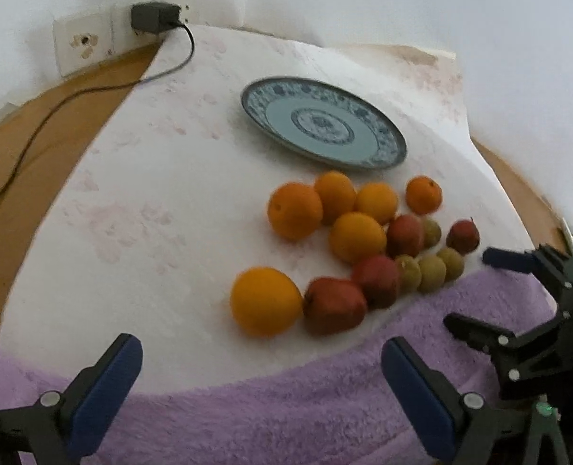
Prompt: From this vantage point, how far off is point (39, 213) in centimetres? Round it. Tell me briefly.
Response: Somewhere near 15 centimeters.

Prompt: camera to point (366, 400) distance pls
Answer in centimetres. Round it. Tell me briefly.
Response: About 12 centimeters from the camera.

Prompt: distance camera point (465, 178)
Answer in centimetres. Round it. Tell me briefly.
Response: About 33 centimeters.

Prompt: Am I right that point (43, 152) is closer to the camera than point (158, 390), or not? (yes/no)
Response: no

Prompt: How far is point (222, 289) from me, looking through this camera in centimetres? Round it. Answer in a sentence.
Response: I'd say 16 centimeters.

Prompt: What's the camera's distance to point (51, 265) in centimetres? Round it. Tell me briefly.
Response: Roughly 13 centimeters from the viewpoint.

Prompt: Measure point (366, 400) to point (465, 178), straight line. Answer in centimetres. Round it. Answer in a sentence.
Response: The distance is about 33 centimeters.

